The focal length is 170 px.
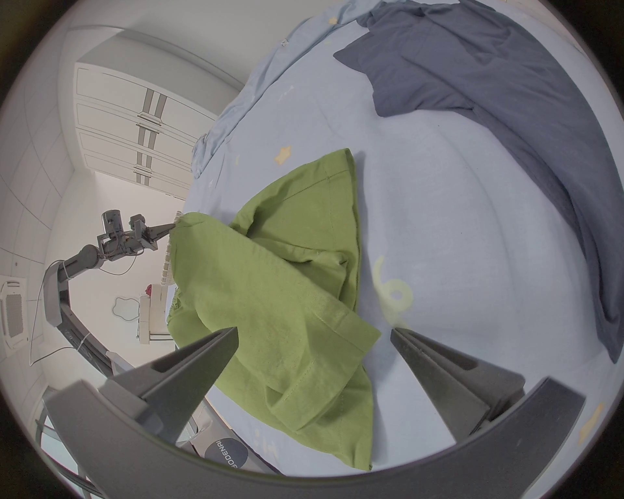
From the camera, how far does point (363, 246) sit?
0.114 m

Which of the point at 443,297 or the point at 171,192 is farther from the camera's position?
the point at 171,192

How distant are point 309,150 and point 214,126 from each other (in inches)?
36.19

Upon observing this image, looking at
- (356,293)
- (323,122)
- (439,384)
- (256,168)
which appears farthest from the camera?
(256,168)

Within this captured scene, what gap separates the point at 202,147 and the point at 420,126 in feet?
3.877

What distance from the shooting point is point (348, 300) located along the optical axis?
0.349 ft

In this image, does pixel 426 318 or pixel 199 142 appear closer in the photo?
pixel 426 318

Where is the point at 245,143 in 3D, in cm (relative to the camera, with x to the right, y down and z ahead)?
(-16.6, -26.7, 36.7)

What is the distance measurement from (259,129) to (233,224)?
268 millimetres

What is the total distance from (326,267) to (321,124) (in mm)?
179

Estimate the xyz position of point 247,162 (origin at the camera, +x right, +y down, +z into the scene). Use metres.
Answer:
(-0.132, -0.180, 0.313)

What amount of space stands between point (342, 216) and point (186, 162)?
198.2cm

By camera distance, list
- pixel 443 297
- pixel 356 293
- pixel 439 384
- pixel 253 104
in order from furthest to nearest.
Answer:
pixel 253 104, pixel 356 293, pixel 443 297, pixel 439 384

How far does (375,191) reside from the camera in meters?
0.116

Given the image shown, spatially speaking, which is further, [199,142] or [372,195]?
[199,142]

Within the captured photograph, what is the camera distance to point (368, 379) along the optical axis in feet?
0.278

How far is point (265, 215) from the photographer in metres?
0.189

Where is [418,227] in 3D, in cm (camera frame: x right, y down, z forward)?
(6.5, -1.3, 9.2)

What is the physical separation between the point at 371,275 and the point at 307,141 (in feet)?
0.596

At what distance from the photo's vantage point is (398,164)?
0.353 feet

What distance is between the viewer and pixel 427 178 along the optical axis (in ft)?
0.302

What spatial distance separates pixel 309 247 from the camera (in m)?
0.139

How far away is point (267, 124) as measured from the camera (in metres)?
0.305
